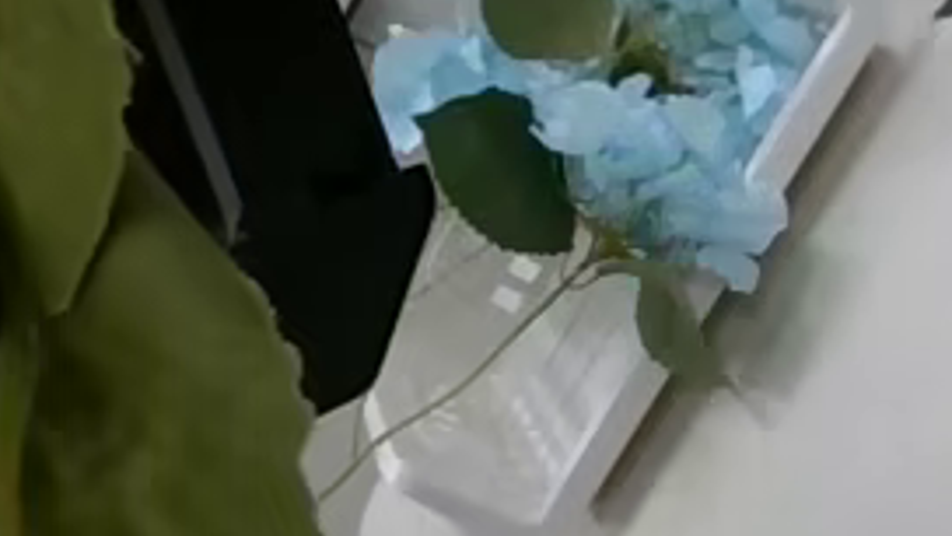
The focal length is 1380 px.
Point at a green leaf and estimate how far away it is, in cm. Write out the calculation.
Location: (491, 159)
Endpoints: (463, 100), (540, 253)
Apparent size = sqrt((540 - 463)^2 + (253 - 100)^2) = 171 px
Physical size: about 8.8 cm
Distance from the camera = focal length * physical size / apparent size = 1380 * 8.8 / 171 = 71.0 cm
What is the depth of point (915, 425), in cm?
57.3
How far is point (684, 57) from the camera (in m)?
0.798
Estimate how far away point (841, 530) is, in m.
0.586
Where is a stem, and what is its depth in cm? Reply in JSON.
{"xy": [586, 268], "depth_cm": 76.0}
